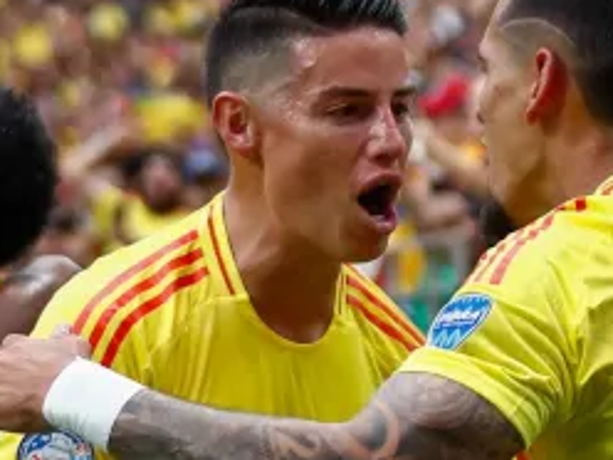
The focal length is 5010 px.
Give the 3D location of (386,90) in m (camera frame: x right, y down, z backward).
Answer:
(0.12, -0.21, -7.50)

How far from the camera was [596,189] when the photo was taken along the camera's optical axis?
714 centimetres

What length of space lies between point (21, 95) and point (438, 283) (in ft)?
29.5

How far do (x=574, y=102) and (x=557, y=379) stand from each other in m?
0.88

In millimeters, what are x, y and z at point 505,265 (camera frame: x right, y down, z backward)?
(263, 47, -6629)

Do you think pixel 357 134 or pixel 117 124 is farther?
pixel 117 124

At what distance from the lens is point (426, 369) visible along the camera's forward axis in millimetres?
6481

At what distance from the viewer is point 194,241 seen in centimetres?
750

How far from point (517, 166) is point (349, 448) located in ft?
3.39

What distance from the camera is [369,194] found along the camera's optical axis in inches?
290

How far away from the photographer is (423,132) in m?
24.3

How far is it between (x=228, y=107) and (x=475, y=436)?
1375mm

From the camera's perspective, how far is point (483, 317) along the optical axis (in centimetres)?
647

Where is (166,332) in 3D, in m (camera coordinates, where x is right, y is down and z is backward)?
(-0.20, 0.15, -7.22)

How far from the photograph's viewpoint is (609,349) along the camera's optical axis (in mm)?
6613

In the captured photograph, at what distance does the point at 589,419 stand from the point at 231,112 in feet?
3.62

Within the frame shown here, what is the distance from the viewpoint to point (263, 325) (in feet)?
24.3

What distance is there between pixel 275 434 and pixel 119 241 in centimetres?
2102

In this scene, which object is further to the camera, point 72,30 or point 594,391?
point 72,30

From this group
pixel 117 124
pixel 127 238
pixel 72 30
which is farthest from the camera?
pixel 72 30

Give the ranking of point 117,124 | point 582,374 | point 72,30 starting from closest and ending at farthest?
point 582,374
point 117,124
point 72,30

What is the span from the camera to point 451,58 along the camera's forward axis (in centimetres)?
3438

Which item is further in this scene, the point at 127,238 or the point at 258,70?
the point at 127,238
